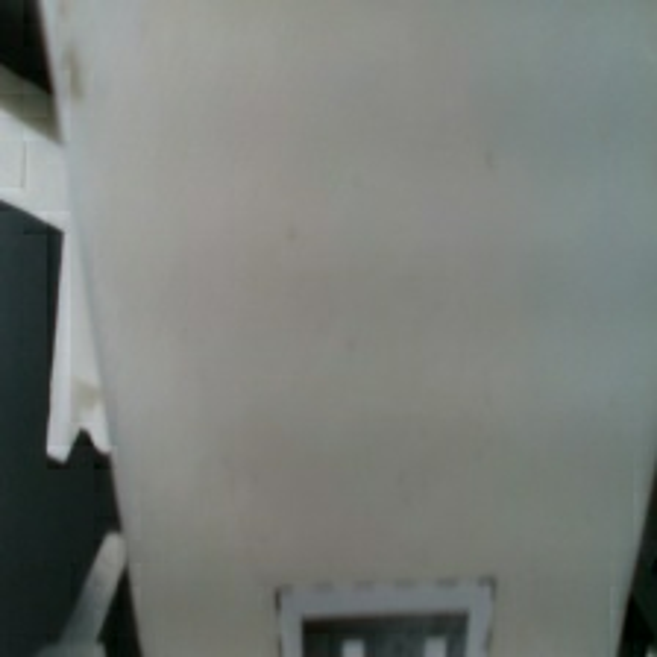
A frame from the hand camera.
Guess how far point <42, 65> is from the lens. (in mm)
208mm
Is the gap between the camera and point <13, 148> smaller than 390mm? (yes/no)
yes
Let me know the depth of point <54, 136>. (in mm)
195mm
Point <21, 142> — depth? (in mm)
190mm
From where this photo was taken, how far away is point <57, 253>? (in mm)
227mm
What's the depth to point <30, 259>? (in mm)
227mm
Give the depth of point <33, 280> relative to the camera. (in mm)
229mm
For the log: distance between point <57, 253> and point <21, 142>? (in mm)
45mm
